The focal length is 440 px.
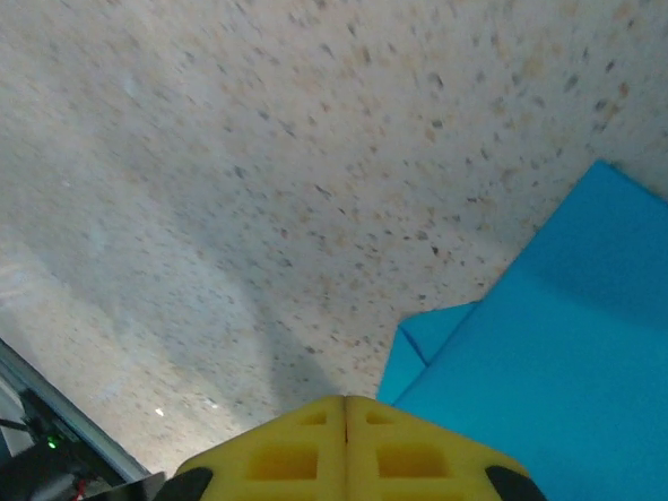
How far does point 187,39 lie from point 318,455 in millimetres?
152

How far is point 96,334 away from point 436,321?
10.60 inches

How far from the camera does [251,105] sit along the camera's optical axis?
15.3 centimetres

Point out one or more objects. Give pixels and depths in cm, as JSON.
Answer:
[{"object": "paper", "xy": [577, 353], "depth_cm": 10.9}]

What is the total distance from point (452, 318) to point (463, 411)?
30mm

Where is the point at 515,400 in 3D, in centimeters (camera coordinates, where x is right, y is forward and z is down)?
(5.1, 12.3, 4.2)

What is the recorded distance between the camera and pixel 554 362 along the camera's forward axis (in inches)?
4.45

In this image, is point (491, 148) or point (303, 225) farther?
point (303, 225)

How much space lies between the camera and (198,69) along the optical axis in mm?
164

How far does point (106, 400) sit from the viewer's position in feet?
1.136

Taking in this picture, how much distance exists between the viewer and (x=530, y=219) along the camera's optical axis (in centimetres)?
10.9

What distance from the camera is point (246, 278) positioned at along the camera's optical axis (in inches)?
7.33

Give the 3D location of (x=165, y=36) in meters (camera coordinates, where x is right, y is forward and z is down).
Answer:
(-0.064, 0.168, -0.081)

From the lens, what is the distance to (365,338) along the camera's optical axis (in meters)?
0.156

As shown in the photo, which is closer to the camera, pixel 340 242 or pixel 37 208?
pixel 340 242

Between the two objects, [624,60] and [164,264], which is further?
[164,264]

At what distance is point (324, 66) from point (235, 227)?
7.7 centimetres

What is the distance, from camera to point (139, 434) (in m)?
0.325
